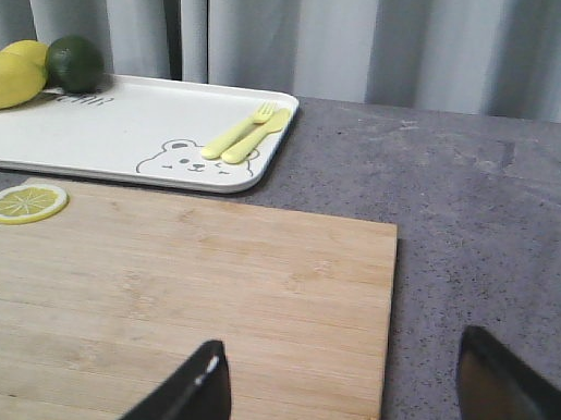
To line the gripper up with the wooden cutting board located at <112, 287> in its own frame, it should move 15 cm to the left and 9 cm down.
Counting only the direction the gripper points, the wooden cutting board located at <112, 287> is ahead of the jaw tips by 22 cm.
